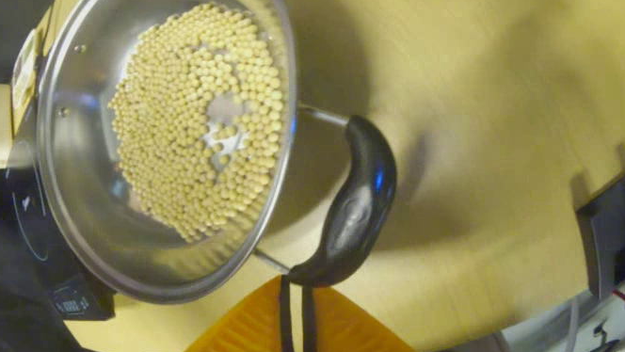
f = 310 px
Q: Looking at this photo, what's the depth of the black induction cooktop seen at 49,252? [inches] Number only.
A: 11.0
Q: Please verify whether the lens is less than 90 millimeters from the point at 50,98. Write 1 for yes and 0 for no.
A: 0
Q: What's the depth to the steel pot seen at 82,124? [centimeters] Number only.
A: 23.1
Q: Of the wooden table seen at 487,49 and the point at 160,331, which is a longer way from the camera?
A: point at 160,331
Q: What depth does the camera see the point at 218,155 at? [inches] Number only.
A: 8.7
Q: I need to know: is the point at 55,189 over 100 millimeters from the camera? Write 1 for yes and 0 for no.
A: 1
